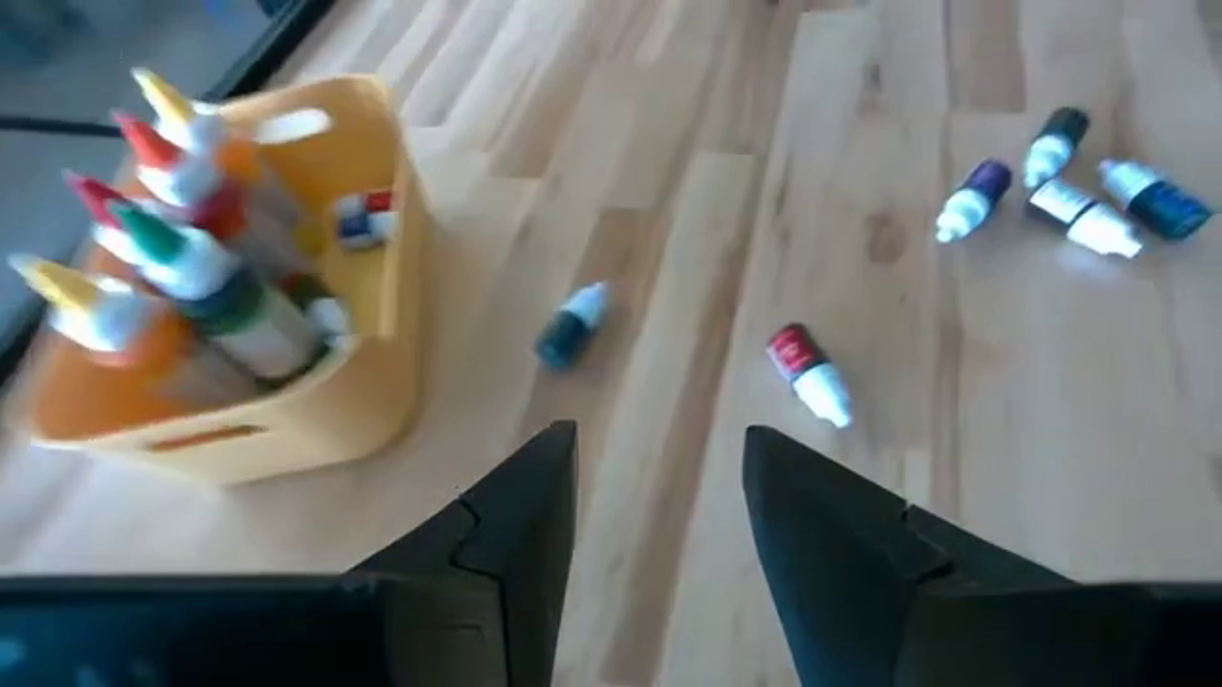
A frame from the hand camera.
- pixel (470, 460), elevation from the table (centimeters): 0.0
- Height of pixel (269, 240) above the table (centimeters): 4.7
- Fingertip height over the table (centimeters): 15.0
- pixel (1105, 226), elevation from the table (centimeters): 1.7
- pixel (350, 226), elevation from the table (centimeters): 1.6
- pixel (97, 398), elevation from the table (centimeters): 6.1
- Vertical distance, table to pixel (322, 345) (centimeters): 2.1
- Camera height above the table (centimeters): 25.3
